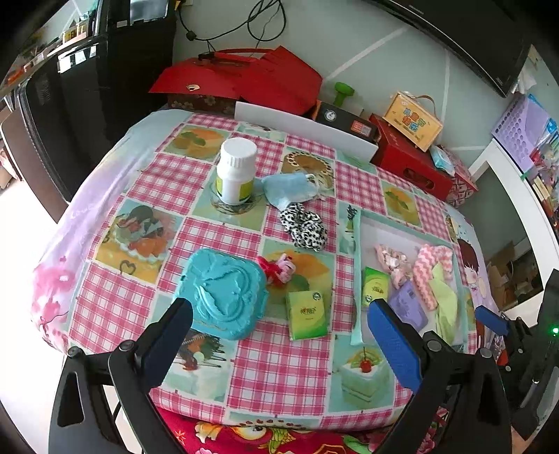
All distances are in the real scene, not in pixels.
* **far object the spot at (324, 337) vs the spot at (322, 388):** The spot at (324, 337).
* **the spot at (322, 388) → the spot at (324, 337) length:** 3 inches.
* **the spot at (286, 365) z distance from camera:** 9 inches.
